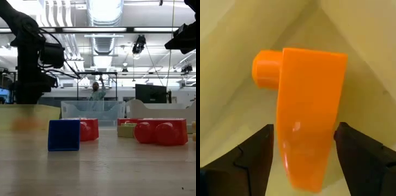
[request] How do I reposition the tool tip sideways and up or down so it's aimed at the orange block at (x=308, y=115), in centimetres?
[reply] 0.1 centimeters to the right, then 1.2 centimeters up.
